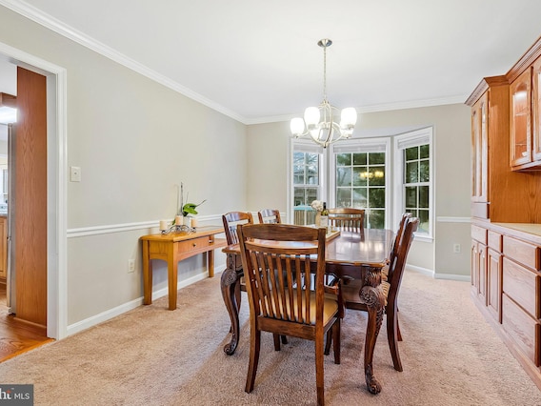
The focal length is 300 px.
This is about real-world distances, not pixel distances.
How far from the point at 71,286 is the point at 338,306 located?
2.10 meters

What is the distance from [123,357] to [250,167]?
143 inches

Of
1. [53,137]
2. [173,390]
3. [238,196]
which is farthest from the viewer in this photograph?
[238,196]

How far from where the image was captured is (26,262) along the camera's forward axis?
2631 millimetres

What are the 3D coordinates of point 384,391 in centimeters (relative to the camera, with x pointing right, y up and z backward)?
(65, -108, -173)

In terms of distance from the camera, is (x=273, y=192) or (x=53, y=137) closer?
(x=53, y=137)

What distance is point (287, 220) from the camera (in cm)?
506

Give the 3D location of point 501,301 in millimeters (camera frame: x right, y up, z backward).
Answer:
(1820, -776, -2382)

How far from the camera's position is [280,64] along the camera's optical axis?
3085mm

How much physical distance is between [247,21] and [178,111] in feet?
5.43

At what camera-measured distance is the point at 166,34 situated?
99.3 inches

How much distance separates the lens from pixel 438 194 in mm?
4129

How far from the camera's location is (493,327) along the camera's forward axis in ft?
8.28

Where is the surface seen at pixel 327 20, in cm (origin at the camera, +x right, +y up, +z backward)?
(43, 139, -231)

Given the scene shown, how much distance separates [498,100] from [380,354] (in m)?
2.43

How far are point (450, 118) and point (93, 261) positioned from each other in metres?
4.47

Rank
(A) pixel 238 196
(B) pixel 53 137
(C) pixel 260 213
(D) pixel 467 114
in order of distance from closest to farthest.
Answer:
1. (B) pixel 53 137
2. (C) pixel 260 213
3. (D) pixel 467 114
4. (A) pixel 238 196

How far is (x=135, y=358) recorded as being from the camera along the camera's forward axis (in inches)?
82.4

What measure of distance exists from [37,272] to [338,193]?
417 centimetres

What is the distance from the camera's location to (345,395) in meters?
1.70

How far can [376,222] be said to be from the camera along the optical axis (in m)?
5.02

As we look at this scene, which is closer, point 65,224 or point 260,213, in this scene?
point 65,224
